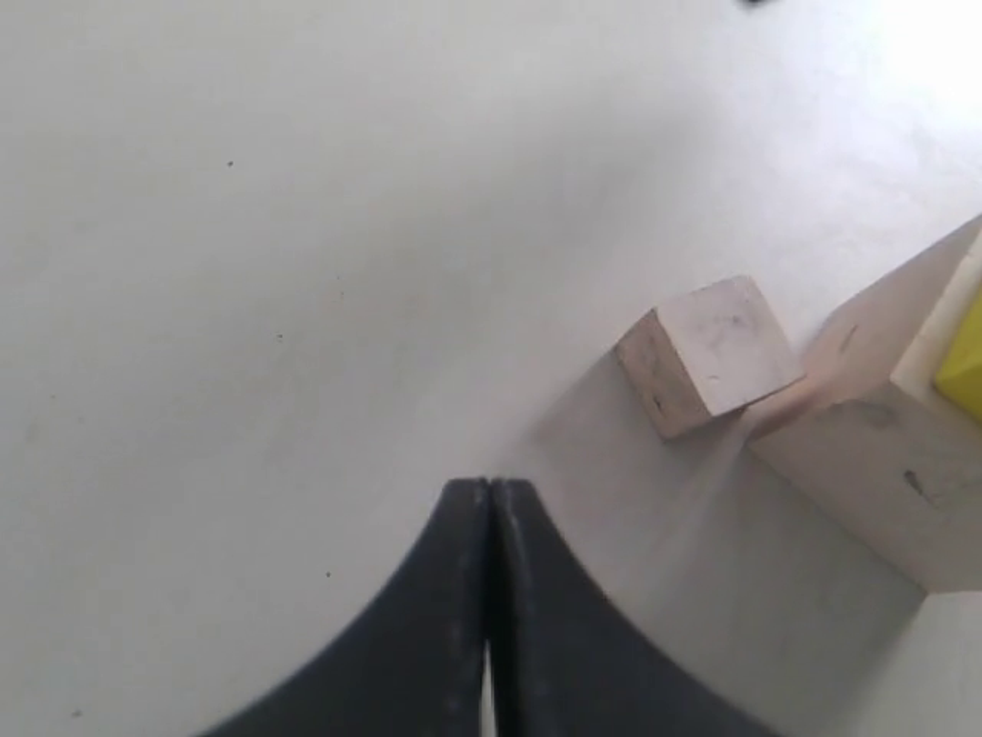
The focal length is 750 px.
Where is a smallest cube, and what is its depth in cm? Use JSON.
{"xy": [709, 353], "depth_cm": 24.0}
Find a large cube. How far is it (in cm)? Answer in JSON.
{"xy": [883, 452], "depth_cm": 22.5}
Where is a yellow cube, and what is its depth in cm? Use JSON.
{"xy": [967, 361], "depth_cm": 19.3}
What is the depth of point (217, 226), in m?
0.27
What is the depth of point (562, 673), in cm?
6.8
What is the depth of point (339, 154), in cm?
29.0
